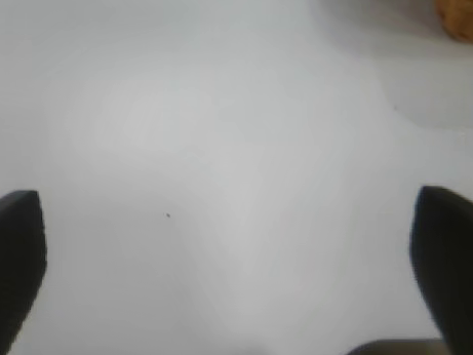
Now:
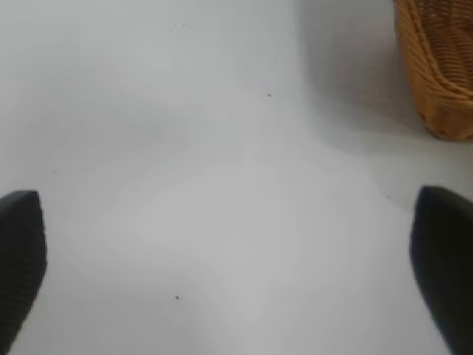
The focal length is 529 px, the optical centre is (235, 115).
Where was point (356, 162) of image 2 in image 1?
[363, 67]
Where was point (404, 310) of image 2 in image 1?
[403, 229]
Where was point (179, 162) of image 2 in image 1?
[165, 64]
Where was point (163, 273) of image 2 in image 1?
[150, 189]
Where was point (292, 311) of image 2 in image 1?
[286, 230]
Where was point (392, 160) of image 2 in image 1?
[403, 65]
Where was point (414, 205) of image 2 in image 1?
[422, 117]
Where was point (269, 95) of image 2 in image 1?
out of view
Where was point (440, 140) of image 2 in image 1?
[458, 41]
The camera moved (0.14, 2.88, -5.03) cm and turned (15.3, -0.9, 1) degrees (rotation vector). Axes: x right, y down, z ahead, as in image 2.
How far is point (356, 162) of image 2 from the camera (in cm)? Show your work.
Same point in image 1: (363, 67)
Lens distortion: small
With the camera's turn undone = (363, 67) rotated by (-15.3, 0.9, -1) degrees = (374, 207)
Disparity in y = 207 - 162 = 45 px
Pixels from centre = 207 - 115 = 92 px
Depth = (focal length * move down - pixels from centre * move ahead) / disparity = (529 * 2.88 - 92 * (-5.03)) / 45 = (1523.52 - (-462.76)) / 45 = 1986.28 / 45 = 44.1 cm
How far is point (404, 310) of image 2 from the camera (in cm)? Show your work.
Same point in image 1: (403, 229)
Lens distortion: small
With the camera's turn undone = (403, 229) rotated by (-15.3, 0.9, -1) degrees = (433, 388)
Disparity in y = 388 - 310 = 78 px
Pixels from centre = 388 - 115 = 273 px
Depth = (focal length * move down - pixels from centre * move ahead) / disparity = (529 * 2.88 - 273 * (-5.03)) / 78 = (1523.52 - (-1373.19)) / 78 = 2896.71 / 78 = 37.1 cm
